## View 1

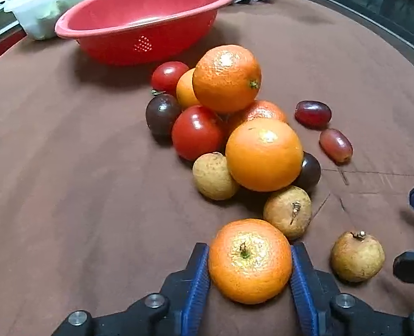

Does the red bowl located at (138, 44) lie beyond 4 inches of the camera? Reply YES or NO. YES.
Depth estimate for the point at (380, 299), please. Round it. Approximately 4 inches.
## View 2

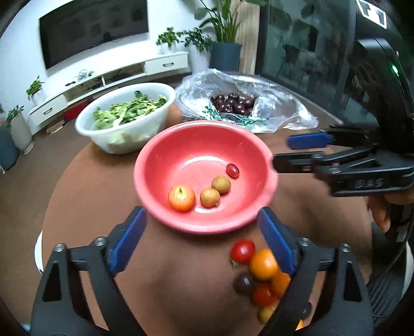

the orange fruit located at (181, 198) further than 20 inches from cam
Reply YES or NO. NO.
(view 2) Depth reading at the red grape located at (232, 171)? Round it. Approximately 10 inches.
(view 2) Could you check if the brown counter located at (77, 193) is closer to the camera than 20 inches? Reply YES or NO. YES.
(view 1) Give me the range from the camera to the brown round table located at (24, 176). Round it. Approximately 6 inches.
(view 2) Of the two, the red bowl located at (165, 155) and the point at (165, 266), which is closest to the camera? The point at (165, 266).
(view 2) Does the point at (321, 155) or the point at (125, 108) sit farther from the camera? The point at (125, 108).
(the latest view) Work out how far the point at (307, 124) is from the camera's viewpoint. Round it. Approximately 11 inches.
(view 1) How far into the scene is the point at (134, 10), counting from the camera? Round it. Approximately 12 inches.
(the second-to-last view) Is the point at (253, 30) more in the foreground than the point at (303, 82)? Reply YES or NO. NO.
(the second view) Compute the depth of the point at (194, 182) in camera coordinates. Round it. Approximately 10 inches.
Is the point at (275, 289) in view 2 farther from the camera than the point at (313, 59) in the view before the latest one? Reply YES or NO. NO.
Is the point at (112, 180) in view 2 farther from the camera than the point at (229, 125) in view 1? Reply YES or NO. YES.
